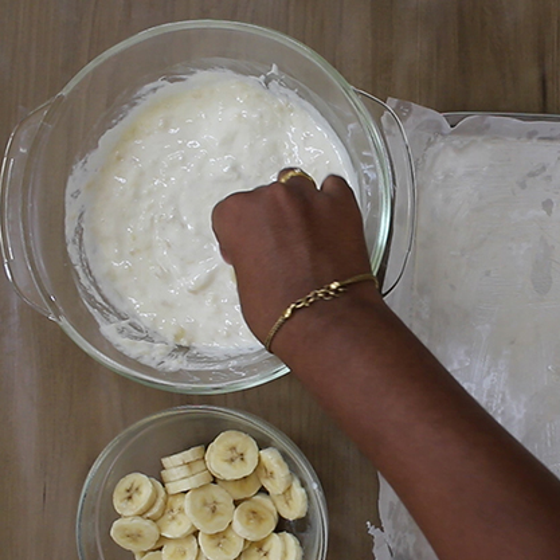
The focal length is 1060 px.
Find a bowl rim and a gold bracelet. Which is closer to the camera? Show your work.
Bowl rim: at (382, 183), depth ~ 60.3 cm
Gold bracelet: at (316, 297), depth ~ 51.0 cm
Depths: 51.0 < 60.3
Closer: gold bracelet
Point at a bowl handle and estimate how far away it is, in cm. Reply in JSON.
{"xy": [399, 196], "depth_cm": 61.6}
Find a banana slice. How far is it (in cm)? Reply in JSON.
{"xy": [231, 455], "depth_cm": 66.7}
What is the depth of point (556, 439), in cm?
69.4
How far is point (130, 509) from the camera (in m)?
0.668
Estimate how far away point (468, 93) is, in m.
0.704
